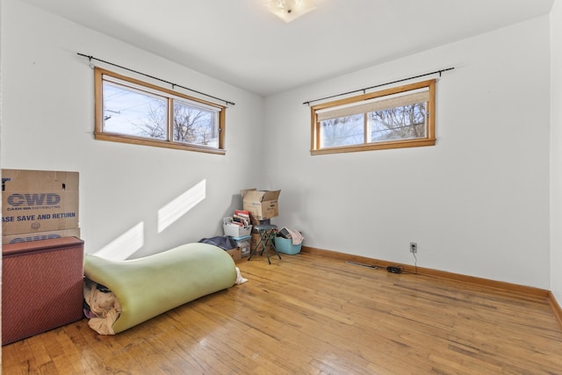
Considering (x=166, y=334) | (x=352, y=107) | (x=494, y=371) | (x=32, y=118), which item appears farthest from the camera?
(x=352, y=107)

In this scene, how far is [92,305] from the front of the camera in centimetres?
225

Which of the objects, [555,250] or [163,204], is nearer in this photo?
[555,250]

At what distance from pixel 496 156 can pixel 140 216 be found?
148 inches

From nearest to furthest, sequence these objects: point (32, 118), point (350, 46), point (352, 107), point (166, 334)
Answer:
point (166, 334) → point (32, 118) → point (350, 46) → point (352, 107)

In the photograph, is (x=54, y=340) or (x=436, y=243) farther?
(x=436, y=243)

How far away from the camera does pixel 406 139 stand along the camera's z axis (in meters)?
3.51

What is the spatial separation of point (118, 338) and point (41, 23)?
2.74 metres

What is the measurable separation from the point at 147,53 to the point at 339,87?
241 centimetres

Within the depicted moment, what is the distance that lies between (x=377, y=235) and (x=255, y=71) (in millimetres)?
2630

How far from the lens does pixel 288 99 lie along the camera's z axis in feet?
15.1

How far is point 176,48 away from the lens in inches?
129

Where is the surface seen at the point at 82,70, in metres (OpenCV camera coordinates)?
(-1.90, -1.12, 2.84)

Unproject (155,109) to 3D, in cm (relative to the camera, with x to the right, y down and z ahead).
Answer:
(-149, -93, 352)

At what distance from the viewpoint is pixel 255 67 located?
12.3ft

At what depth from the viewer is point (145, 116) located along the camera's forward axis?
3.41 metres

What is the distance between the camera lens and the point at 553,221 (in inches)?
103

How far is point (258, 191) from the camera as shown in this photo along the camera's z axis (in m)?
4.50

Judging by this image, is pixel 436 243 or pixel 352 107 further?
pixel 352 107

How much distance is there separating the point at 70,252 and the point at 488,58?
4.17 metres

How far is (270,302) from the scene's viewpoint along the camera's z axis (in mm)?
2645

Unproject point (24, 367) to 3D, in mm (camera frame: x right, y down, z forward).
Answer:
(-1567, 1098, 1802)

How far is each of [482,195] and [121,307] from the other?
3.41m
